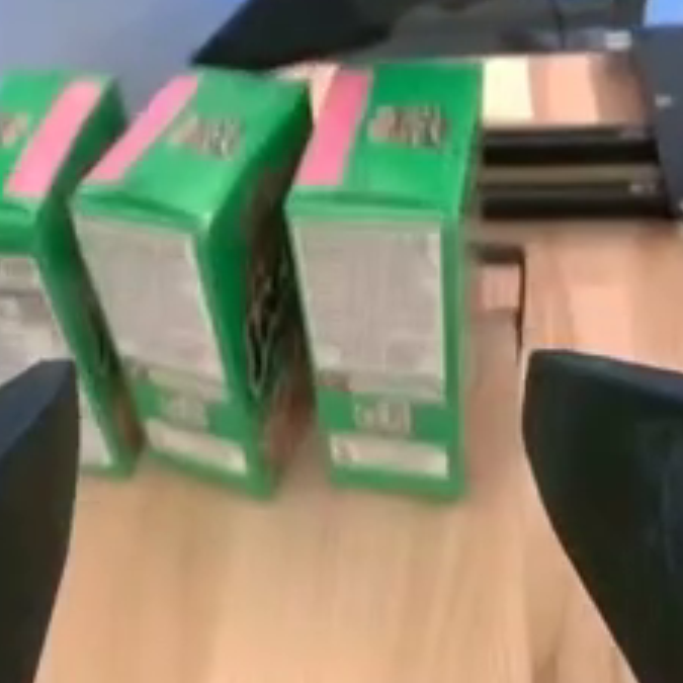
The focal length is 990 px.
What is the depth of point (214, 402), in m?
0.29
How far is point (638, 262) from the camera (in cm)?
57.8
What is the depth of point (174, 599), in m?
0.30
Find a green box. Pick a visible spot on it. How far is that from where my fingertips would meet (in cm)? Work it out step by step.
Where the fingertips would meet: at (297, 403), depth ≈ 11.0 cm
Green box: at (180, 195), depth ≈ 25.7 cm
Forward = object depth - fingertip depth = 25.7 - 11.0 = 14.7 cm
Right of the fingertips ≈ -1.7 cm
Down from the fingertips ≈ -2.8 cm
Distance = √(forward² + right² + down²) = √(14.7² + (-1.7)² + (-2.8)²) = 15.1 cm
